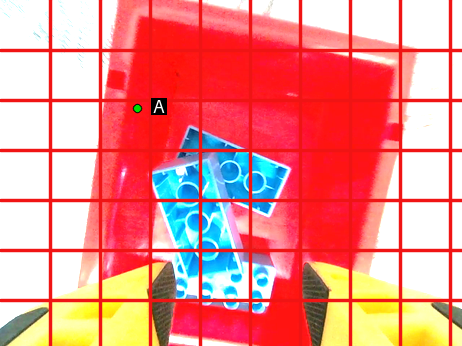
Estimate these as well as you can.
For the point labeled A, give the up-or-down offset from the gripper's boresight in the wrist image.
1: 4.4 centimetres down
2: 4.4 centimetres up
2
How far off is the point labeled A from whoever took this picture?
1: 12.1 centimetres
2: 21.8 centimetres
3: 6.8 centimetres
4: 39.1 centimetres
1
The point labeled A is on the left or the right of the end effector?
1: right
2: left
2
